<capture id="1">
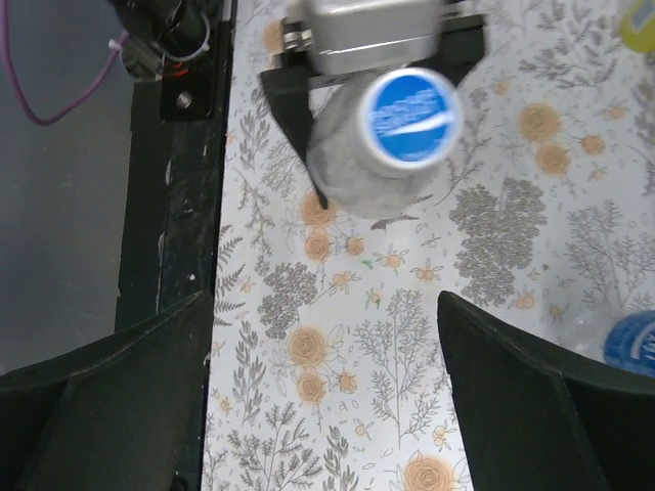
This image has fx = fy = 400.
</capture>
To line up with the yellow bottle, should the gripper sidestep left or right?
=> right
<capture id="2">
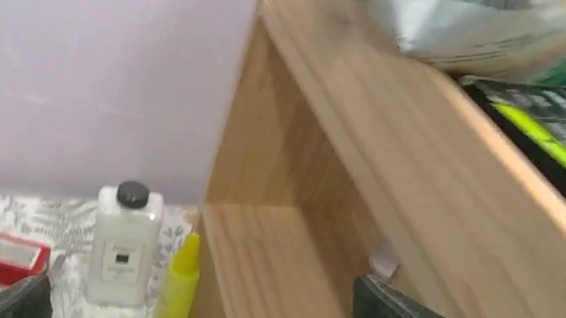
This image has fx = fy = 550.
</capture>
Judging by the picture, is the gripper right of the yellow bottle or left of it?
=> right
